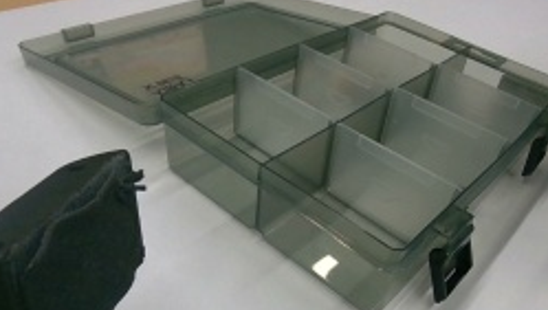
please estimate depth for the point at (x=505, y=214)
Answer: around 24.0 cm
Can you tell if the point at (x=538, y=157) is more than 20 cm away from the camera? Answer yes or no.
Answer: yes
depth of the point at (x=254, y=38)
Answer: around 37.5 cm
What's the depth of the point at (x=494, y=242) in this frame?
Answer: around 22.3 cm
